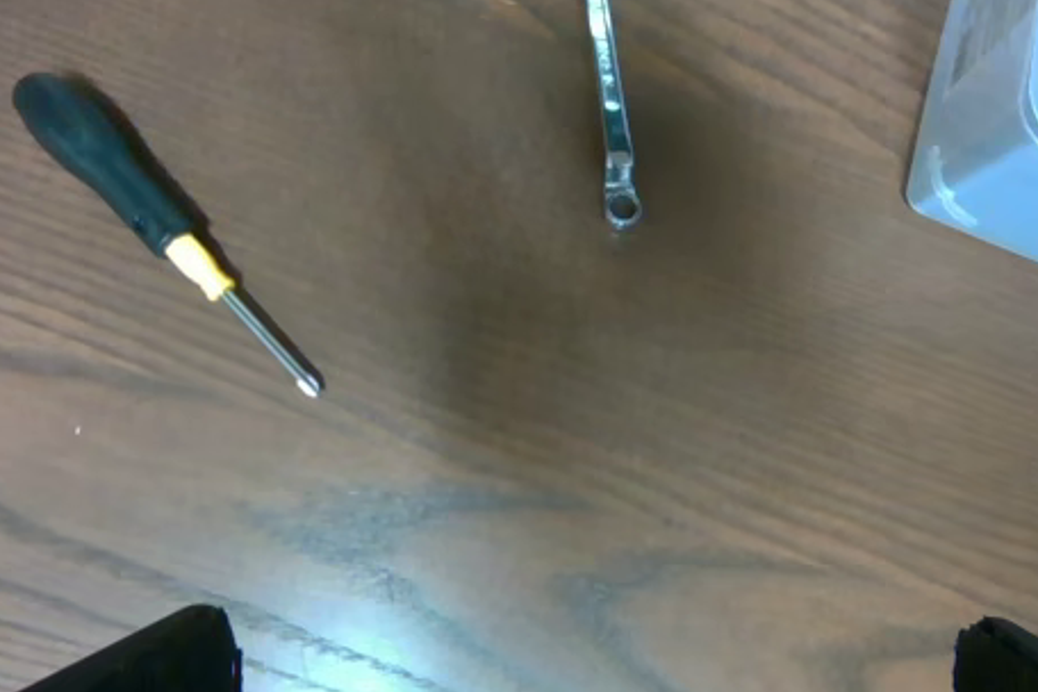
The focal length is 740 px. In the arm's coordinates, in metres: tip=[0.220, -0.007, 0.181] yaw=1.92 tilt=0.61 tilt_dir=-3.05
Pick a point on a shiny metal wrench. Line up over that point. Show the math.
Shiny metal wrench: at (622, 199)
Spot straight below the gripper: (506, 544)
Error right in the picture ≈ 0.043 m
Error up in the picture ≈ 0.139 m
Picture right, in the arm's axes = (cos(yaw), sin(yaw)) = (cos(1.92), sin(1.92)) = (-0.342, 0.940)
Picture up, in the arm's axes = (-sin(yaw), cos(yaw)) = (-0.940, -0.342)
Move = error right · picture right + error up · picture up = 0.043 · (-0.342, 0.940) + 0.139 · (-0.940, -0.342) = (-0.145, -0.007) m
Target = tip + move = (0.220, -0.007) + (-0.145, -0.007) = (0.075, -0.014) m
Length of the move = √((-0.145)² + (-0.007)²) = 0.145 m
Lined up already (within 0.02 m)? 0.145 ≥ 0.02, so no
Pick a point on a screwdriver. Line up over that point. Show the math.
Screwdriver: at (89, 142)
Spot straight below the gripper: (506, 544)
Error right in the picture ≈ -0.150 m
Error up in the picture ≈ 0.142 m
Picture right, in the arm's axes = (cos(yaw), sin(yaw)) = (cos(1.92), sin(1.92)) = (-0.342, 0.940)
Picture up, in the arm's axes = (-sin(yaw), cos(yaw)) = (-0.940, -0.342)
Move = error right · picture right + error up · picture up = -0.150 · (-0.342, 0.940) + 0.142 · (-0.940, -0.342) = (-0.082, -0.190) m
Target = tip + move = (0.220, -0.007) + (-0.082, -0.190) = (0.138, -0.197) m
Length of the move = √((-0.082)² + (-0.190)²) = 0.207 m
Lined up already (within 0.02 m)? 0.207 ≥ 0.02, so no
